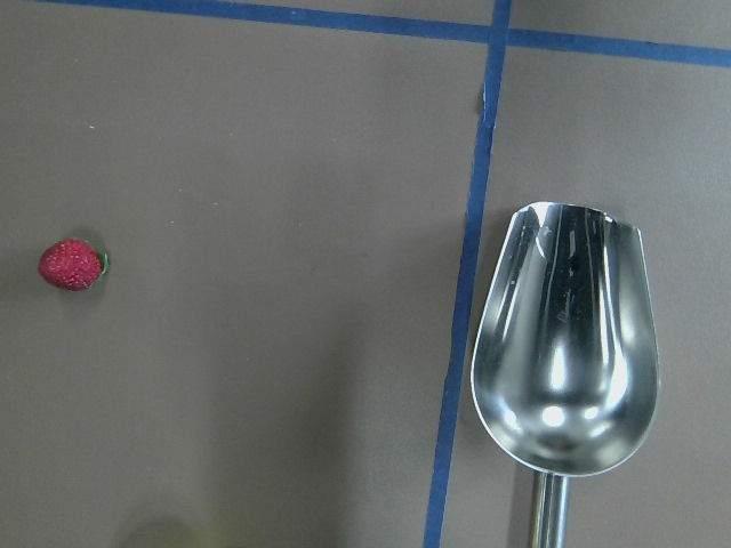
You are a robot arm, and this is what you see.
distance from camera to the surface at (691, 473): 31.4 cm
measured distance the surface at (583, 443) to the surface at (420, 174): 17.6 cm
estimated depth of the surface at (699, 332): 31.1 cm
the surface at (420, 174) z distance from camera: 31.5 cm
